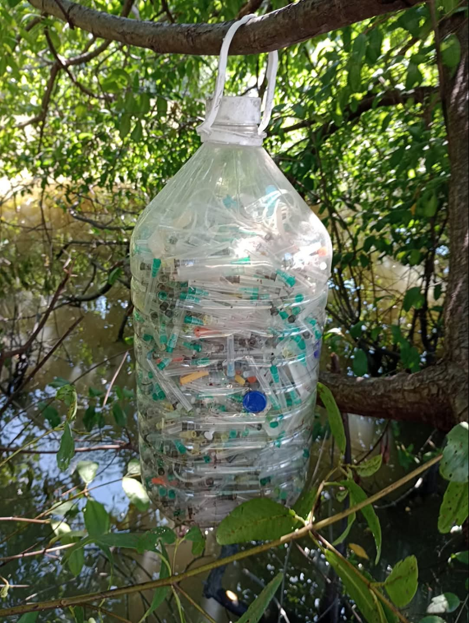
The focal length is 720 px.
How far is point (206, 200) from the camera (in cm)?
64.1
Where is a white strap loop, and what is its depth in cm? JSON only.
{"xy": [222, 79], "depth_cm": 56.6}
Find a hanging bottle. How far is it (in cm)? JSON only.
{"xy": [228, 323], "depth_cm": 63.0}
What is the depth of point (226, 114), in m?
0.592
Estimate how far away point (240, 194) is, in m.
0.645
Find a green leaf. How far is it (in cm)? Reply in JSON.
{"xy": [366, 512], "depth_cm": 55.0}
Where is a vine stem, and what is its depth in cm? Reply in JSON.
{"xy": [377, 495], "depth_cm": 50.3}
